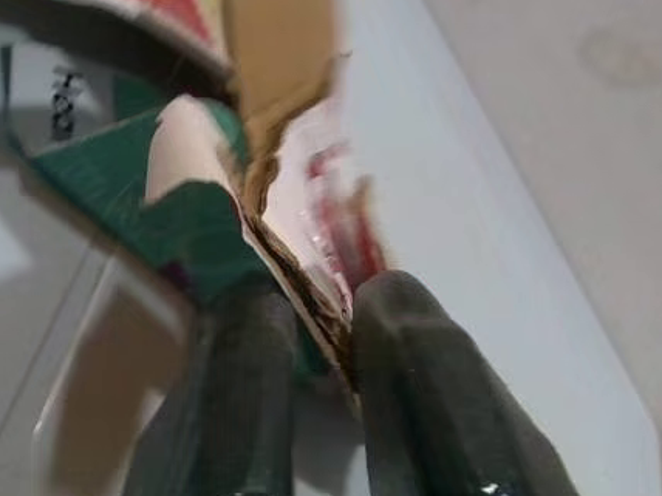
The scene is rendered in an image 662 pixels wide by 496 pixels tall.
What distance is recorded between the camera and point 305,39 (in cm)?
14.7

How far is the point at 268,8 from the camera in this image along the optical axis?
141mm

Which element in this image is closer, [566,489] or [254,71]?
[566,489]

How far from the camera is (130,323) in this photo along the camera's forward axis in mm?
114

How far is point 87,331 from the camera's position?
4.15 inches

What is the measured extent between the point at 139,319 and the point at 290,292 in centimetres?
3.3

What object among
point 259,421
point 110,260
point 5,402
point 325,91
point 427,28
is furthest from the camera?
point 427,28

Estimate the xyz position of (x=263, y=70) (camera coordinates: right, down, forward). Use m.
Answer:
(-0.015, -0.039, 0.139)

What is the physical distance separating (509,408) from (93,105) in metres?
0.102

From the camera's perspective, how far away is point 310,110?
0.486ft

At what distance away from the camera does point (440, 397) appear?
67mm

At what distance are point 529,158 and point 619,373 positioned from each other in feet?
0.802

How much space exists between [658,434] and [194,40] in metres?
0.705

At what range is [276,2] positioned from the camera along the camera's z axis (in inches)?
5.60

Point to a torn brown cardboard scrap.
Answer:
[291, 232]

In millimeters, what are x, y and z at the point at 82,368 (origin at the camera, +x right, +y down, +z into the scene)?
(-41, 20, 101)

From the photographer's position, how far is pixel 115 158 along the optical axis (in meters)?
0.109

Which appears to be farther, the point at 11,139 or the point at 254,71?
the point at 254,71
